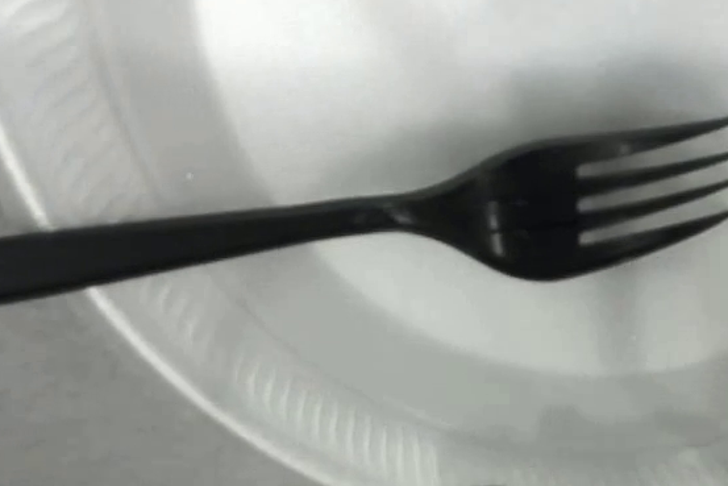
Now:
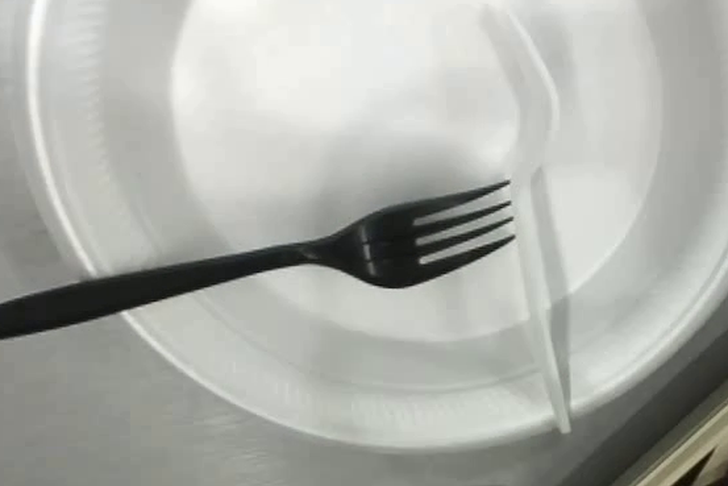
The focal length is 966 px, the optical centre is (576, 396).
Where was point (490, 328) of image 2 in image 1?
[681, 358]
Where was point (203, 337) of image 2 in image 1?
[223, 344]
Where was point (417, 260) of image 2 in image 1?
[576, 236]
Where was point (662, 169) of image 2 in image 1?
out of view
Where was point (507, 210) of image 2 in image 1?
[727, 166]
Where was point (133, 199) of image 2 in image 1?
[119, 103]
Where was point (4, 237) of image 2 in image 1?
out of view
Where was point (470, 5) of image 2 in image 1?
out of view
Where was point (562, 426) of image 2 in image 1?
out of view
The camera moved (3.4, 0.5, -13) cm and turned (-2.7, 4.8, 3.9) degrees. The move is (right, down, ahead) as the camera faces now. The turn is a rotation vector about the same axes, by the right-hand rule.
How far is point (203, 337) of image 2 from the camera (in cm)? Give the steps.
Same point in image 1: (223, 344)
Lens distortion: small
With the camera's turn undone = (223, 344) rotated by (2.7, -4.8, -3.9) degrees = (122, 323)
Disparity in x = 122 − 203 = -81 px
Pixels from centre = 122 − 576 = -454 px
Depth = (focal length × move right − pixels from centre × move ahead) ÷ disparity = (966 × 3.4 − (-454) × (-13)) ÷ (-81) = (3284.4 − 5902) ÷ (-81) = -2617.6 ÷ (-81) = 32.3 cm
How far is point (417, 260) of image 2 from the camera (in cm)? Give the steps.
Same point in image 1: (576, 236)
Lens distortion: small
With the camera's turn undone = (576, 236) rotated by (2.7, -4.8, -3.9) degrees = (482, 191)
Disparity in y = 191 − 260 = -69 px
Pixels from centre = 191 − 396 = -205 px
Depth = (focal length × move down − pixels from centre × move ahead) ÷ disparity = (966 × 0.5 − (-205) × (-13)) ÷ (-69) = (483 − 2665) ÷ (-69) = -2182 ÷ (-69) = 31.6 cm
